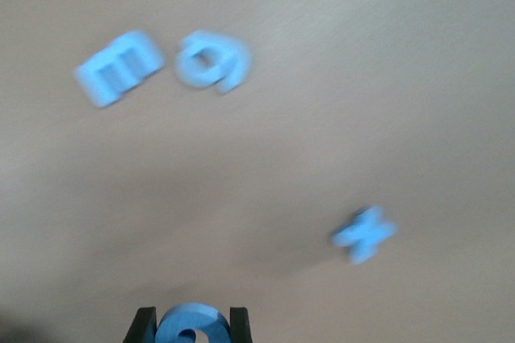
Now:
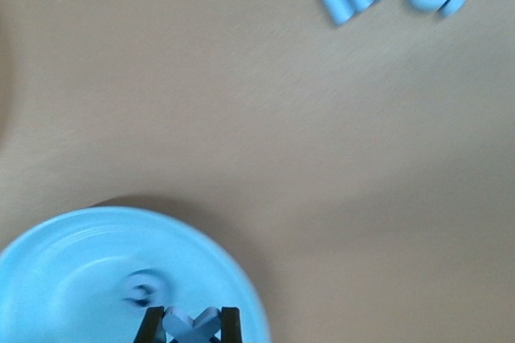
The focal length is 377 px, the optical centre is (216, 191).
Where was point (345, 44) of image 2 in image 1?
[115, 128]
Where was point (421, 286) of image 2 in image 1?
out of view
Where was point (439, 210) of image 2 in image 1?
[245, 303]
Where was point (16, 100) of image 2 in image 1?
out of view
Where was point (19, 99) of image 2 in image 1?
out of view
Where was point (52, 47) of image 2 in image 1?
out of view
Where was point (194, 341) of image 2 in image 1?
moved
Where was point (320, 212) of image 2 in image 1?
[112, 312]
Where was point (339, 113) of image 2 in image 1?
[119, 206]
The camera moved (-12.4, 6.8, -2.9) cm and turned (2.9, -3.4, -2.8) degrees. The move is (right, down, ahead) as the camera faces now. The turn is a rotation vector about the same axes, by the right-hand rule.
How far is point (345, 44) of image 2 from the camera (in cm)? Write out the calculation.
Match in image 1: (115, 128)
Lens distortion: small
Corrected for the turn = (115, 128) rotated by (-2.9, 3.4, 2.8) degrees = (142, 144)
Shift in x = 142 - 345 = -203 px
Pixels from centre = 142 - 216 = -74 px
Depth = (focal length * move right - pixels from centre * move ahead) / shift = (377 * (-12.4) - (-74) * (-2.9)) / (-203) = (-4674.8 - 214.6) / (-203) = -4889.4 / (-203) = 24.1 cm
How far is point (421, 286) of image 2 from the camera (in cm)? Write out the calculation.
Match in image 1: out of view, so can't triangulate
Depth: about 26.1 cm
